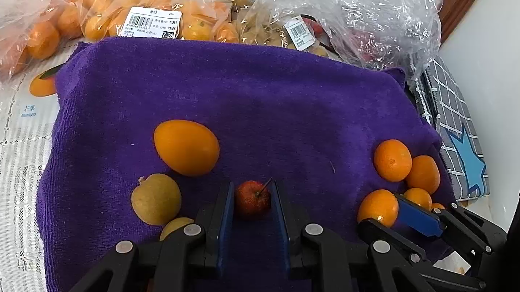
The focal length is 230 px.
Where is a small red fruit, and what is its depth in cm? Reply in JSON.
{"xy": [252, 198], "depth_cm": 12.0}
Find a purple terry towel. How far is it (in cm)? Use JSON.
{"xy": [301, 119], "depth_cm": 19.2}
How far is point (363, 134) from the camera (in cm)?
20.8
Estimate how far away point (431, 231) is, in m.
0.121
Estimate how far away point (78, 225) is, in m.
0.082
